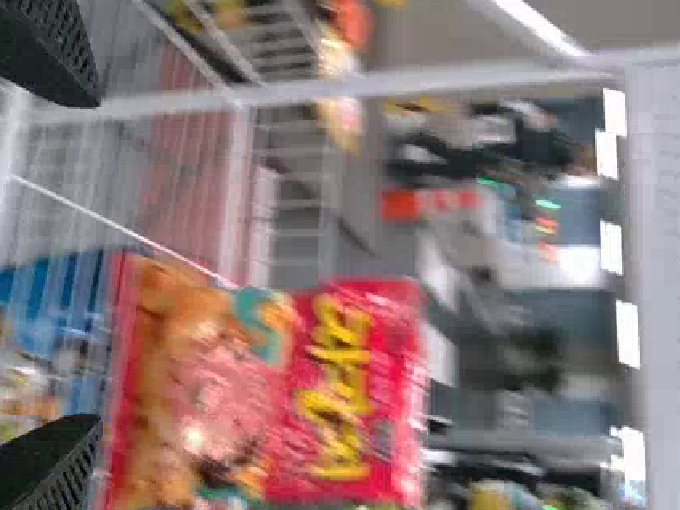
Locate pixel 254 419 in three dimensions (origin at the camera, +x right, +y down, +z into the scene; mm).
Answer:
(-59, 114, 437)

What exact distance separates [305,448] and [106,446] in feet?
0.44

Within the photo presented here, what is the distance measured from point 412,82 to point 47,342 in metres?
0.38

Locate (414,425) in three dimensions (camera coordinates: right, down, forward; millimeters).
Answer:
(57, 132, 485)

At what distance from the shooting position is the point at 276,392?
0.45 m

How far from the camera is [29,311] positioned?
507 mm

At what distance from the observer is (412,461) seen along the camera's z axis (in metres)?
0.48

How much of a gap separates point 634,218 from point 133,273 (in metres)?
0.37

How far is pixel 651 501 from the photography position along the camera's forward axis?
417 millimetres

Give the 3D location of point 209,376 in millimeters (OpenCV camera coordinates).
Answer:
(-89, 82, 430)

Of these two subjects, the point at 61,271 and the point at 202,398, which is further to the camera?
the point at 61,271

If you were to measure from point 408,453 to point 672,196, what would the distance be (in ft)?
0.90

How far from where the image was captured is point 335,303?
476mm

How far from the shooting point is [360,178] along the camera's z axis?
1633mm

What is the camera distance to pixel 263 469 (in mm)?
435

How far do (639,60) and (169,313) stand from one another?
412 millimetres

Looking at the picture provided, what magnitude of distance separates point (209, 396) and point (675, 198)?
36.7 centimetres

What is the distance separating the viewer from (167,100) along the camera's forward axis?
644mm

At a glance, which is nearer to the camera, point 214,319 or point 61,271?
point 214,319

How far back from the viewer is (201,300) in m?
0.44
